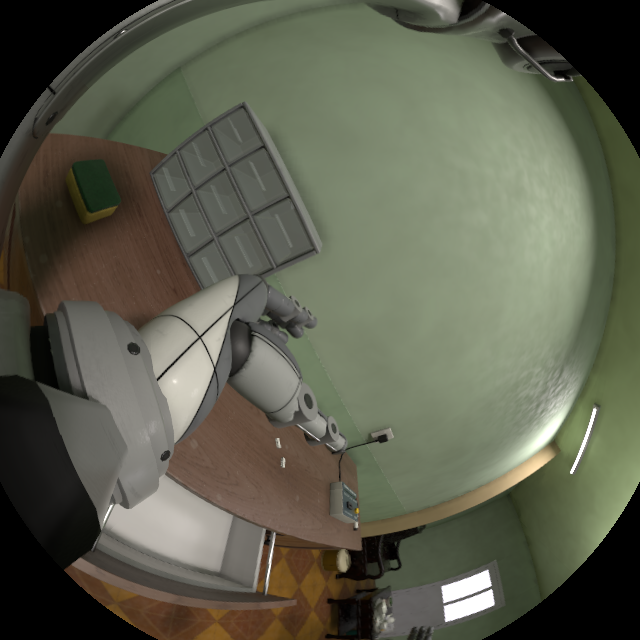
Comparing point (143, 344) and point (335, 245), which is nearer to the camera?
point (143, 344)

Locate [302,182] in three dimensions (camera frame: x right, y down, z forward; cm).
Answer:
(-4.1, -32.1, 43.3)

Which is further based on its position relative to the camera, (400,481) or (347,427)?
(400,481)

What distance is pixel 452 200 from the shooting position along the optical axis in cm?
42.4

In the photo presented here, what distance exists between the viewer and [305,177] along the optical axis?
0.428 meters

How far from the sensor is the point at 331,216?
46.7 centimetres

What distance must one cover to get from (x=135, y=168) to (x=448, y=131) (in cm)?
72.8

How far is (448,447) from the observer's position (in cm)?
86.9

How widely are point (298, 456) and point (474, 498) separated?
7.618 feet

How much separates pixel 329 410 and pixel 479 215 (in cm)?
78.8

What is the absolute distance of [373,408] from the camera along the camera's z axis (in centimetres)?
72.2

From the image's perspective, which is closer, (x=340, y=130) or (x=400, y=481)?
(x=340, y=130)

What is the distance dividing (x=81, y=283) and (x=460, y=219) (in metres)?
0.751

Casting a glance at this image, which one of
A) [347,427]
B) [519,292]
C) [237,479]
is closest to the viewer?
[237,479]

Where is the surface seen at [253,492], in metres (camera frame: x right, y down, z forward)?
(-0.116, 0.302, 0.281)

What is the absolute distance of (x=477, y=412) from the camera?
750 millimetres

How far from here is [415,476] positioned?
3.320 ft

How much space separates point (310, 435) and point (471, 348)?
713mm

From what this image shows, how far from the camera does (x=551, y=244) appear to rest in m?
0.420

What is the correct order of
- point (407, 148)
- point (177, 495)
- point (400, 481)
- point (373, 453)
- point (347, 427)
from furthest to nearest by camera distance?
point (400, 481) → point (373, 453) → point (347, 427) → point (407, 148) → point (177, 495)

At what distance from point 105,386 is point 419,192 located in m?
0.589

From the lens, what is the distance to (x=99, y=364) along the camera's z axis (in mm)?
27

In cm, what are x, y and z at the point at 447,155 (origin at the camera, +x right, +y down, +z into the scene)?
(32.7, -42.2, 37.1)
